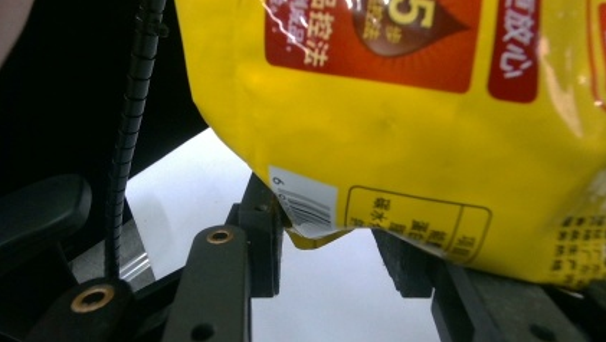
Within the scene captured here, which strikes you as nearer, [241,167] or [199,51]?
[199,51]

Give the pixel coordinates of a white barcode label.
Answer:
(307,204)

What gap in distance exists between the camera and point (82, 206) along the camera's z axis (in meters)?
0.276

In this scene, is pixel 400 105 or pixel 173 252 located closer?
pixel 400 105

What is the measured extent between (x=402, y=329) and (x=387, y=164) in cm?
18.2

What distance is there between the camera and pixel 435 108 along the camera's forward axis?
5.2cm

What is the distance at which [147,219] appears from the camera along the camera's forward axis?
1.183ft

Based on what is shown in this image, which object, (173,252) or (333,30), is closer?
(333,30)

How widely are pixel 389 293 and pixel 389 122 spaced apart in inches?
7.74

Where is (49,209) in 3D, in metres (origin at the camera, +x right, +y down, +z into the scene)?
(-0.222, 0.033, 0.273)

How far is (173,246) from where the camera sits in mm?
320

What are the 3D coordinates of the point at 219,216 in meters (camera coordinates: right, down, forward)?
(-0.088, 0.048, 0.329)

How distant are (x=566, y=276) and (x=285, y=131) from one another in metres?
0.059

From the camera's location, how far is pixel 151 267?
1.016ft

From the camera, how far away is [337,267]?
0.247 m

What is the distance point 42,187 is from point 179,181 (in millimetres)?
132

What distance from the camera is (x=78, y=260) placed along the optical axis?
48.12 inches

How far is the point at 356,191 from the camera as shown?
0.064 meters
